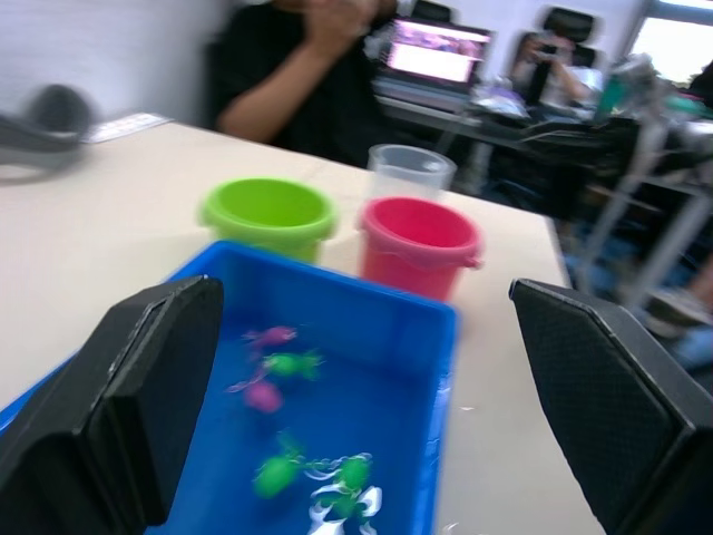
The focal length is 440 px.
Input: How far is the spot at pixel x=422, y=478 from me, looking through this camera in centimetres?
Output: About 21.0 centimeters from the camera.
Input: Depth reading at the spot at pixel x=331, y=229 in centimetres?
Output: About 39.1 centimeters from the camera.
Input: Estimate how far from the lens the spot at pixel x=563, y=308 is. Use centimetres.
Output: I'd estimate 7.8 centimeters.
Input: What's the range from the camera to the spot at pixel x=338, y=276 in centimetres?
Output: About 32.1 centimeters from the camera.
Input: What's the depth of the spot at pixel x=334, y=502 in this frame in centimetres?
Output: It's roughly 24.0 centimeters from the lens.
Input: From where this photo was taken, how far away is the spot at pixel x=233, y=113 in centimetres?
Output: The spot at pixel x=233, y=113 sits about 85.6 centimeters away.
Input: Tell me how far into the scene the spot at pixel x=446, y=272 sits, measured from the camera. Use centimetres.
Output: The camera is 36.5 centimeters from the spot at pixel x=446, y=272.
